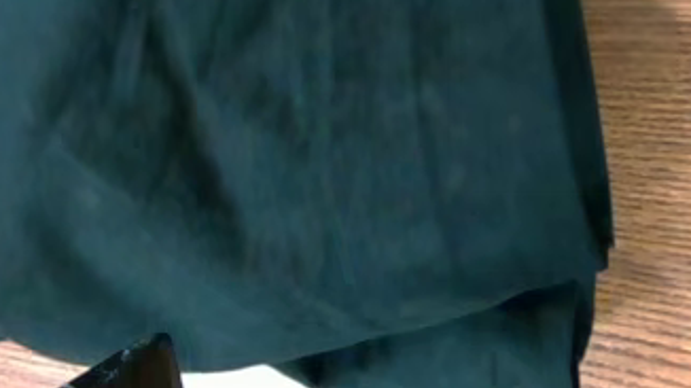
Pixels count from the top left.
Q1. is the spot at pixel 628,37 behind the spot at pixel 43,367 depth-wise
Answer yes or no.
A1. no

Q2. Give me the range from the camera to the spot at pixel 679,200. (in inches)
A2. 6.0 in

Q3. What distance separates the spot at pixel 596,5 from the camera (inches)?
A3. 6.1 in

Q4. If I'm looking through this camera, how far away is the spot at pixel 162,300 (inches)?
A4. 6.4 in

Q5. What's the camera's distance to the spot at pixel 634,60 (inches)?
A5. 6.0 in

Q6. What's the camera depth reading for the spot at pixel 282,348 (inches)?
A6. 6.2 in

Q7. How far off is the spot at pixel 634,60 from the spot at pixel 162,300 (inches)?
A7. 4.7 in

